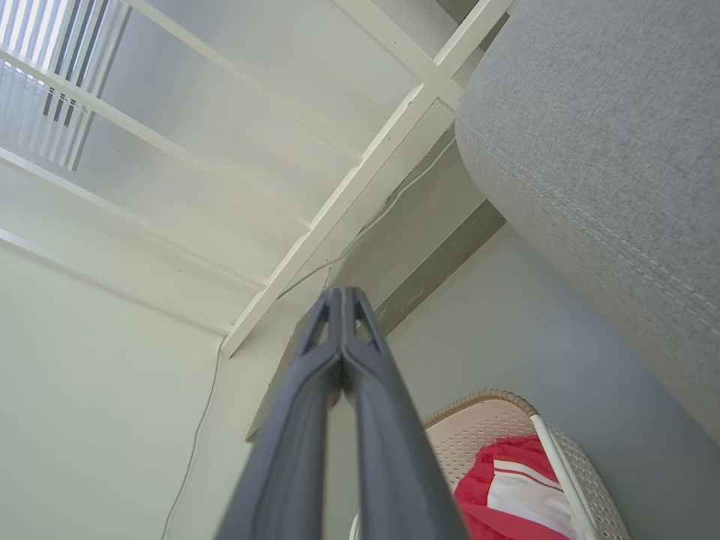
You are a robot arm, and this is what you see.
[request] Camera distance of the point at (592, 403)?
[reply] 45.4 centimeters
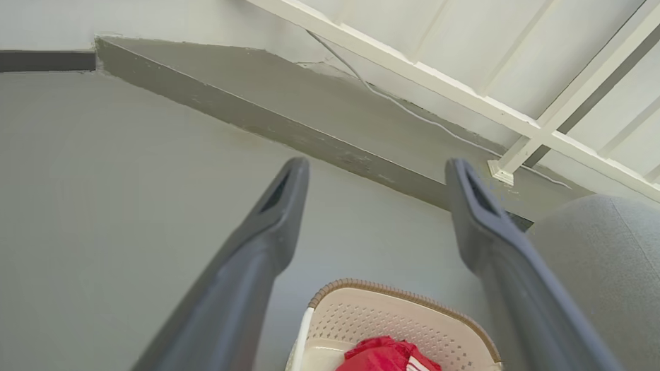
[request] Camera distance of the point at (2, 265)?
[reply] 45.5 centimeters
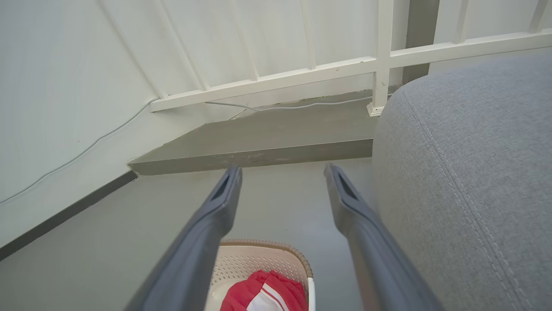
[request] Camera distance of the point at (458, 225)?
[reply] 17.2 centimeters
